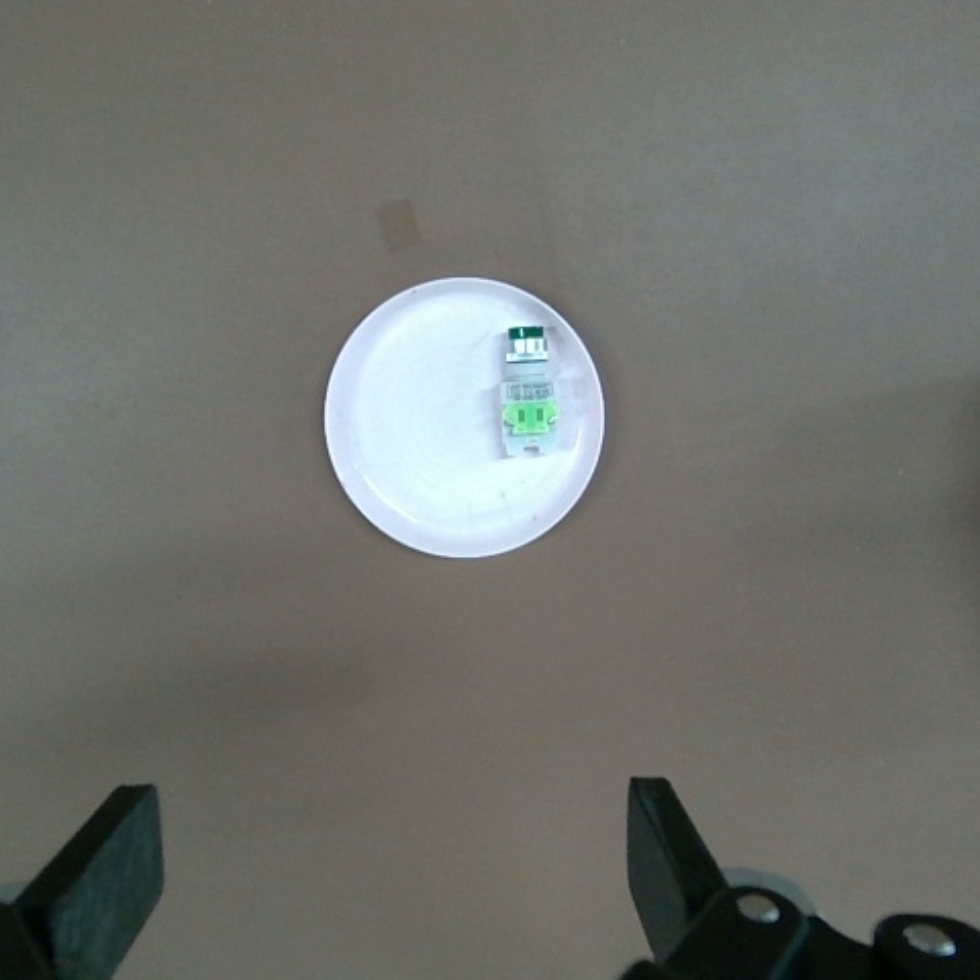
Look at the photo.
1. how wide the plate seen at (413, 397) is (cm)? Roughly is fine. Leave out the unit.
19
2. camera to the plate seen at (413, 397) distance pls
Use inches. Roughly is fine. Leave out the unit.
21
